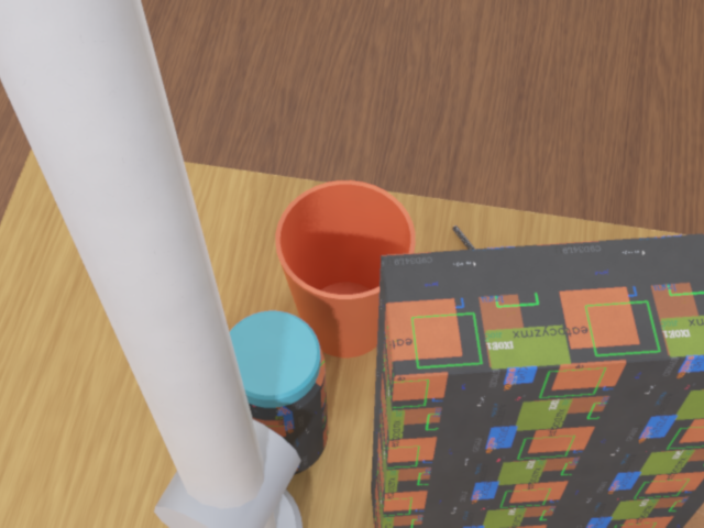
**If I'm looking through this camera, how far away is the jar @ (284, 380)?**
~0.638 m

**Which object, the cup @ (341, 260) or the point at (230, 507), has more distance to the camera?**
the cup @ (341, 260)

**Which one is more in the foreground, the point at (213, 407) or the point at (155, 84)?**
the point at (155, 84)

**how far behind the point at (47, 80), depth-wise, is the point at (315, 279)?**
~0.501 m

**How far off is the point at (410, 190) from whoever took this picture?**
~1.732 m

